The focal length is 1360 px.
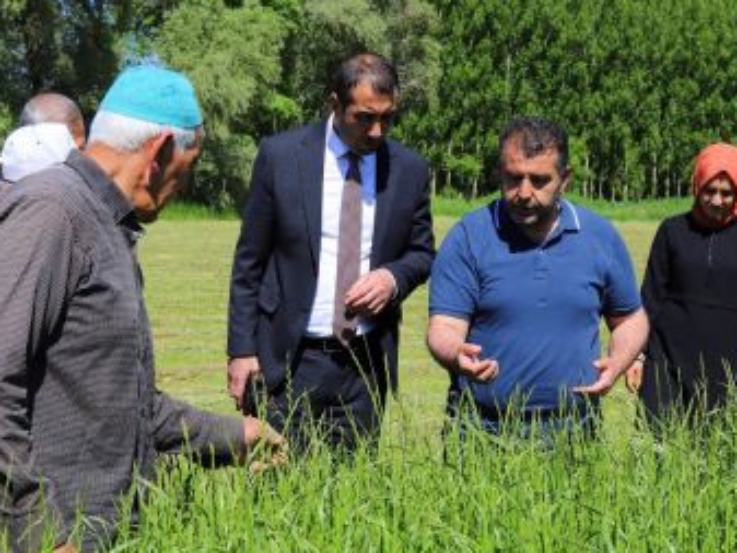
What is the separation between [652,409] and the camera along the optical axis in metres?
6.06

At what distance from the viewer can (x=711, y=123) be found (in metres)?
67.1

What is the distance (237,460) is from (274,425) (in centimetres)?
143

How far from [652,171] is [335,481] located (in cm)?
6419

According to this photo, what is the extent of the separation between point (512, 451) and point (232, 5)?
5513 centimetres

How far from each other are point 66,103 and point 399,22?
188ft

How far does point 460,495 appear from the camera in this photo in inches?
151

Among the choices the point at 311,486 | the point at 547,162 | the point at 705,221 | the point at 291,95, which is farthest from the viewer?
the point at 291,95

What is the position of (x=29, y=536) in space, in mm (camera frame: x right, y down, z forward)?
(-733, 563, 2901)

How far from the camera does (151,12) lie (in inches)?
2265

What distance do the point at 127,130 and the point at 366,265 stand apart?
226cm

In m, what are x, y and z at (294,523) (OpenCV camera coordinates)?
(-0.19, 0.65, 3.55)

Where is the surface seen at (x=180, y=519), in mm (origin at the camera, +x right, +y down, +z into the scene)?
(-493, 637, 3543)

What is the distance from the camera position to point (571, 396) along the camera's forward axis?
4923mm

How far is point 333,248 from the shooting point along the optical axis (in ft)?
17.0

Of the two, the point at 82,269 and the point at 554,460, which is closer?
the point at 82,269

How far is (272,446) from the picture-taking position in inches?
149

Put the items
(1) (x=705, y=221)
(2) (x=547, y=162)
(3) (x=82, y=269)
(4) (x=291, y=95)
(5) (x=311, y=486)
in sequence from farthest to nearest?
(4) (x=291, y=95), (1) (x=705, y=221), (2) (x=547, y=162), (5) (x=311, y=486), (3) (x=82, y=269)

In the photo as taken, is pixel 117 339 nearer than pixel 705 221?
Yes

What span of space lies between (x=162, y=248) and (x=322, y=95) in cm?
3037

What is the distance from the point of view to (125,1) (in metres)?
46.5

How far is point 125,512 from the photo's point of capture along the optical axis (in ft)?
10.1

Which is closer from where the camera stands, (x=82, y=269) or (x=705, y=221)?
(x=82, y=269)
